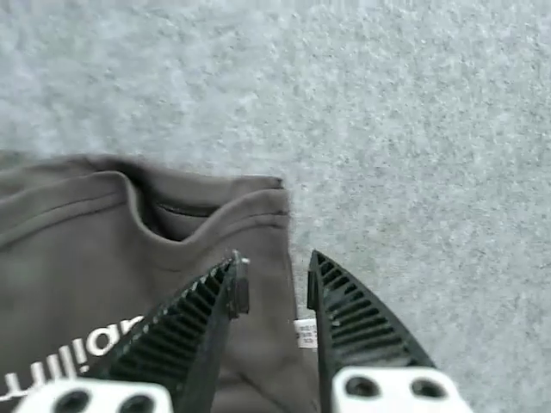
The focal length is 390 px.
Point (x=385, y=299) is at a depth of 0.230m.
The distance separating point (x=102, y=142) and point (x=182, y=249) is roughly 0.058m.
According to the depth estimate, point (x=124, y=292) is 0.173m from the camera.
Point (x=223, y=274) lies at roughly 0.119m from the camera.
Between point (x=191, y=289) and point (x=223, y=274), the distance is 0.013m.
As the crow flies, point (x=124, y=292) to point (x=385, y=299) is 0.145m.
